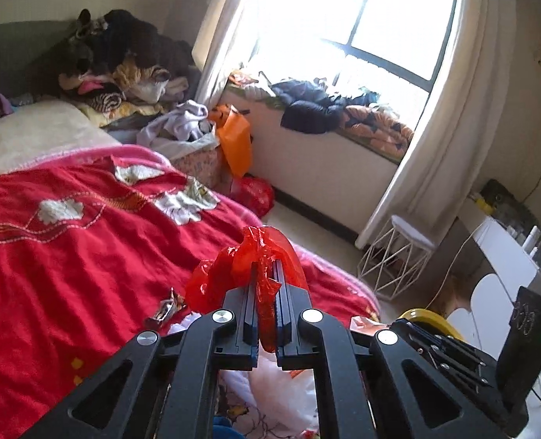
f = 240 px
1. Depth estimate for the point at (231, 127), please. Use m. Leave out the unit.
1.41
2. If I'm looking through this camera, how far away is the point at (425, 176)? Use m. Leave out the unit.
1.21
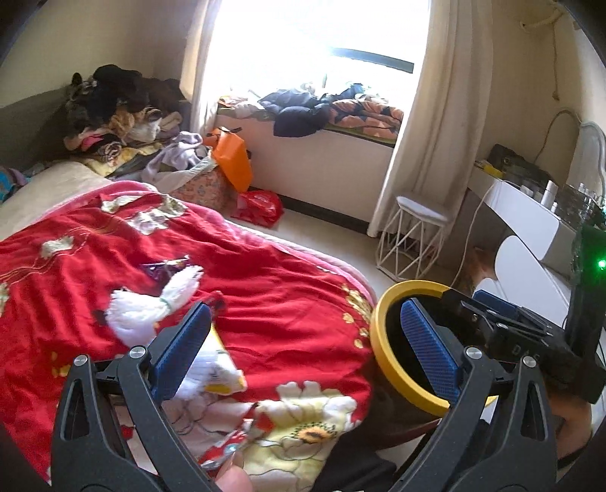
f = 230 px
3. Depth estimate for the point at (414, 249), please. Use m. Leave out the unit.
1.44
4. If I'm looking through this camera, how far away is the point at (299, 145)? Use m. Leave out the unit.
1.51
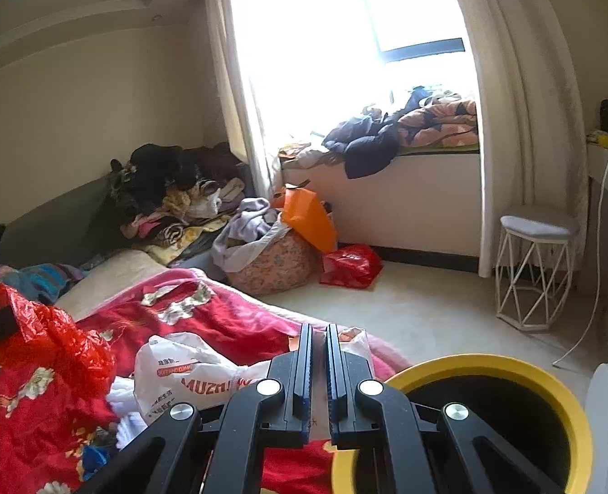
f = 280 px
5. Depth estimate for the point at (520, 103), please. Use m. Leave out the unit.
0.77
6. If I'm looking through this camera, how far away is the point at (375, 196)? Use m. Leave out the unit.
1.57
